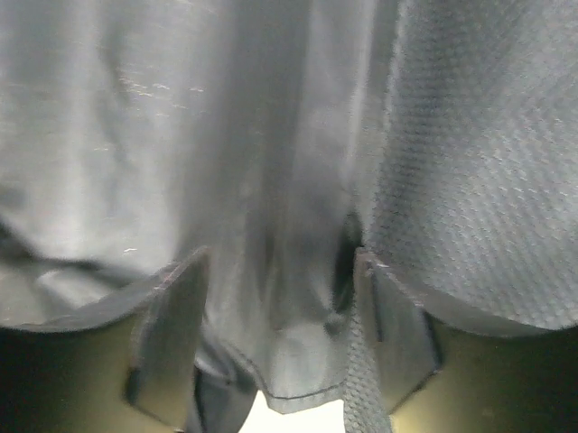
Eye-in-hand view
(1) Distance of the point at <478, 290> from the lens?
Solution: I'd say 12.2 cm.
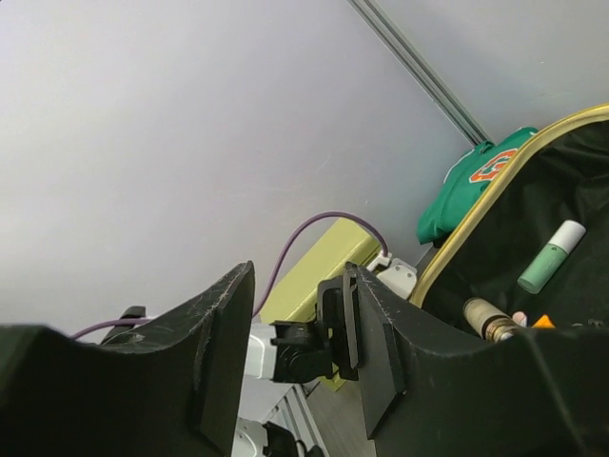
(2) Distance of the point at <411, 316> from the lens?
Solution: I'd say 9.0 cm.
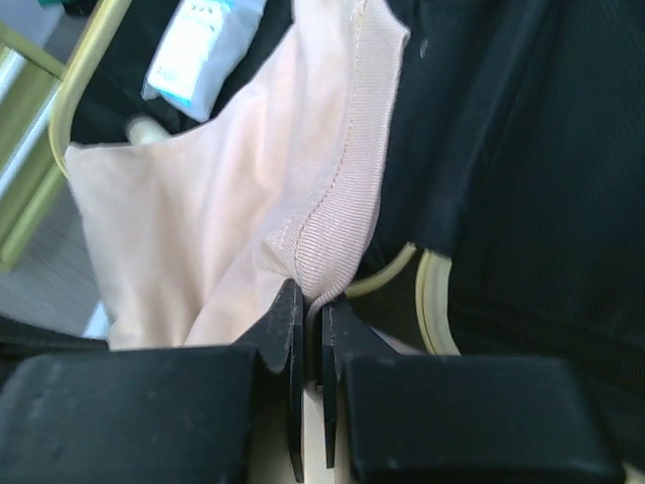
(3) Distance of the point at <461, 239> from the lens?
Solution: I'd say 29.8 cm.
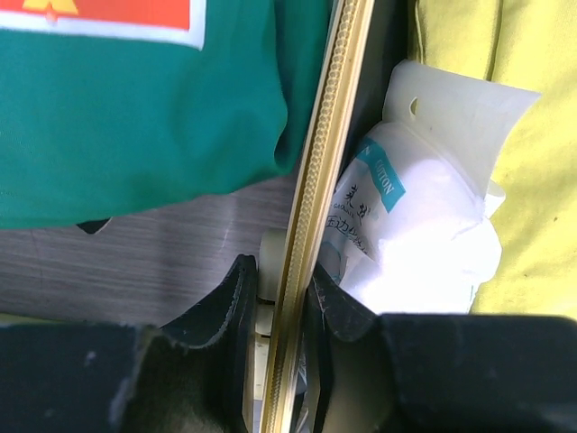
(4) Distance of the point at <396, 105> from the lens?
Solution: I'd say 13.5 cm.
